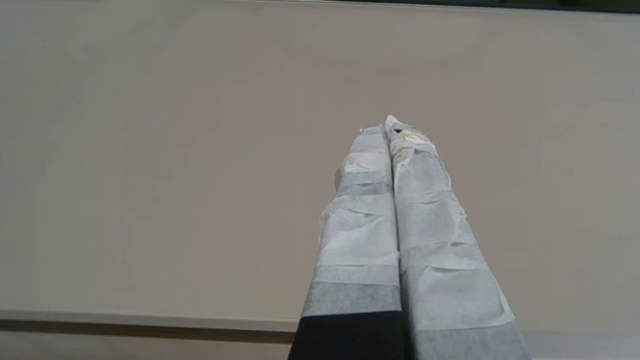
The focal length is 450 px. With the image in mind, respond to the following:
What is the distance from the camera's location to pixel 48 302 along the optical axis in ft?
0.785

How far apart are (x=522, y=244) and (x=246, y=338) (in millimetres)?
154

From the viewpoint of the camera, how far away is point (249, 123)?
0.299m

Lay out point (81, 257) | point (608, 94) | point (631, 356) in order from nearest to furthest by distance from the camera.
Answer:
point (631, 356), point (81, 257), point (608, 94)

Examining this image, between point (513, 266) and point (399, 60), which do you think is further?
point (399, 60)

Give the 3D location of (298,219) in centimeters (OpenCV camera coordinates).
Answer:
(-1.2, 2.2, 25.7)

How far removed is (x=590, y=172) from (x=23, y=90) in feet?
1.264

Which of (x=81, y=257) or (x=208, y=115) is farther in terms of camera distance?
(x=208, y=115)

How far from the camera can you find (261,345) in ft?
0.730

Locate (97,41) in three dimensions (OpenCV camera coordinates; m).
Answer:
(-0.171, -0.108, 0.353)

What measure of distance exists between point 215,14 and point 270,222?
0.200 m

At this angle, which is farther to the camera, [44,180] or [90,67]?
[90,67]

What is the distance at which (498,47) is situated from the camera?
330 mm

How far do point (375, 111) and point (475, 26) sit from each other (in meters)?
0.125

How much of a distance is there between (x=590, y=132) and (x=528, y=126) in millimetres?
41

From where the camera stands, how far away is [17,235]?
0.263 metres

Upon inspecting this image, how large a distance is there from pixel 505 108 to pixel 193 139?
0.688 ft

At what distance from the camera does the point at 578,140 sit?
278 mm

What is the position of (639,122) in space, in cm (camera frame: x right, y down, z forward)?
(21.6, -3.8, 28.4)

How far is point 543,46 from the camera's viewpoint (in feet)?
1.079

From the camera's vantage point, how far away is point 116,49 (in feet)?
1.135

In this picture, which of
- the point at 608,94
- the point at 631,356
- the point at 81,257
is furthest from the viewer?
the point at 608,94

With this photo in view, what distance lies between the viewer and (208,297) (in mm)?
235
